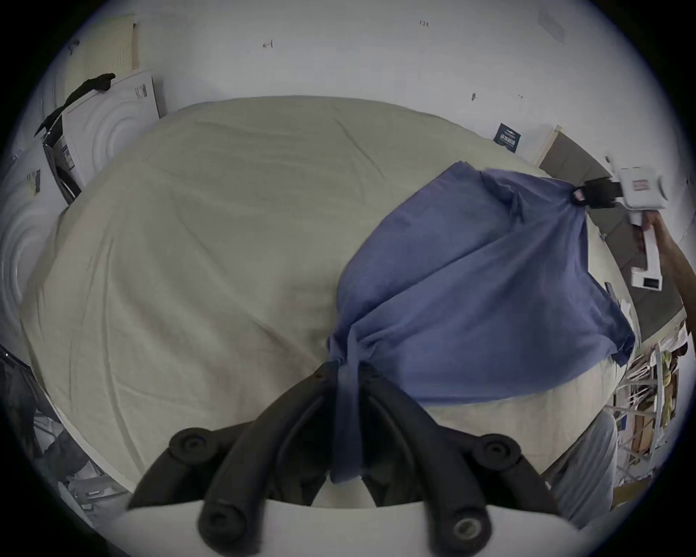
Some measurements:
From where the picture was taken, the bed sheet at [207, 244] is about 161 mm away.
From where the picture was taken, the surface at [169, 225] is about 167 mm away.
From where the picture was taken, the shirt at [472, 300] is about 166 mm away.
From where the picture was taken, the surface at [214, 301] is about 138 mm away.
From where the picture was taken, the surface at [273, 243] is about 171 mm away.
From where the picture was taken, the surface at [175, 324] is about 122 mm away.
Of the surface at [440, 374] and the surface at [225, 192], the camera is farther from the surface at [225, 192].
